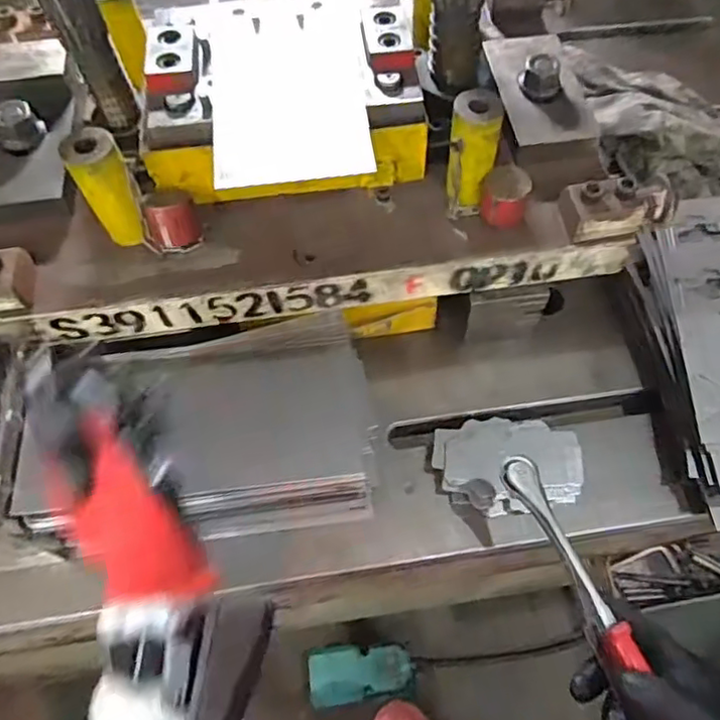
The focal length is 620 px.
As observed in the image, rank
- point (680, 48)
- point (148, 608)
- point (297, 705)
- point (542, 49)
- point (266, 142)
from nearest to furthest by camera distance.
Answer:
point (148, 608)
point (266, 142)
point (542, 49)
point (680, 48)
point (297, 705)

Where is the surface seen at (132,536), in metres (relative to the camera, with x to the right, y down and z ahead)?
(-0.122, 0.096, 0.355)

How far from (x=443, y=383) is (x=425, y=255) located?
153mm

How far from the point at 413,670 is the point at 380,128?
45.09 inches

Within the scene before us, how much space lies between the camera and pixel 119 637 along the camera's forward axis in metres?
0.357

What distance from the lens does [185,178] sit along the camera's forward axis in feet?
1.809

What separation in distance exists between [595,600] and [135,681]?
279 mm

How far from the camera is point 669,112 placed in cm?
70.4

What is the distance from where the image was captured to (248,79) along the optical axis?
20.59 inches

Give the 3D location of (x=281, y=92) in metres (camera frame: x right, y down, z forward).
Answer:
(-0.063, -0.221, 0.517)

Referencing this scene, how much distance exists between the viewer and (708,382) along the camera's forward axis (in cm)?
53.7

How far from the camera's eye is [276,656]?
1.299 metres

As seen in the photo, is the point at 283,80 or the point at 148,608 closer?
the point at 148,608

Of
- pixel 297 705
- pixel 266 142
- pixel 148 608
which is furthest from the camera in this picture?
pixel 297 705

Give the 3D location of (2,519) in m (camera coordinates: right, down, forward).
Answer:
(-0.255, 0.114, 0.478)

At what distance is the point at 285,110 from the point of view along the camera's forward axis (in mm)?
508

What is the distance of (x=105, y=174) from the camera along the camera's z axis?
492mm

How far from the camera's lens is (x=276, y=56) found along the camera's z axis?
534 millimetres

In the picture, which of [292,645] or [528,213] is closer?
[528,213]

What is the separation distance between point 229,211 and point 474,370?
286 millimetres

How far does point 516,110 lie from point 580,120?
0.198ft

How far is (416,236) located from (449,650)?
1.040m

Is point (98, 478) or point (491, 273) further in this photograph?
point (491, 273)
